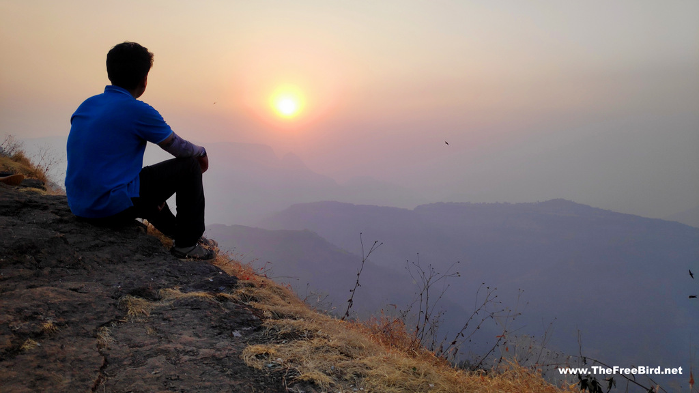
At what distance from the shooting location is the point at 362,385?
1.97m

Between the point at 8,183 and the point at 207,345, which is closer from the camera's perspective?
the point at 207,345

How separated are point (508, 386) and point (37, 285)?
10.5ft

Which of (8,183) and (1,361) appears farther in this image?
(8,183)

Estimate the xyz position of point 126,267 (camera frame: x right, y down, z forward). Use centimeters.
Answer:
(-189, 61, 301)

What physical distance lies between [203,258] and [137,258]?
0.61 metres

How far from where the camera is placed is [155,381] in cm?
167

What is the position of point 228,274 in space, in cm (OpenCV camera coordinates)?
(-116, 75, 341)

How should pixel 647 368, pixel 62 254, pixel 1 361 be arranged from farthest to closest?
1. pixel 647 368
2. pixel 62 254
3. pixel 1 361

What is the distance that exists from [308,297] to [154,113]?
2639 millimetres

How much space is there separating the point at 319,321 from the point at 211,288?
38.5 inches

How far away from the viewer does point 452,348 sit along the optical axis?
11.1 feet

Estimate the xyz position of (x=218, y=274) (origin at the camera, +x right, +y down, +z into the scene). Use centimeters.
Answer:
(-123, 73, 333)

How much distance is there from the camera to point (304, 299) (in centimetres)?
402

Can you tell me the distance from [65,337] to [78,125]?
173cm

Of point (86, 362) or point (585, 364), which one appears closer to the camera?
point (86, 362)

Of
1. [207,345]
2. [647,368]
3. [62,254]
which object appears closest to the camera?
[207,345]

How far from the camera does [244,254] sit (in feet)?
14.4

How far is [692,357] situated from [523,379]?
1.36 metres

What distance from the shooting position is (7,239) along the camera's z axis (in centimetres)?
275

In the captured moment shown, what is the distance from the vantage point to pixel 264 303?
119 inches

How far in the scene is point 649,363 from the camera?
78.4m

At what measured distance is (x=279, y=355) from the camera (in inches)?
83.1
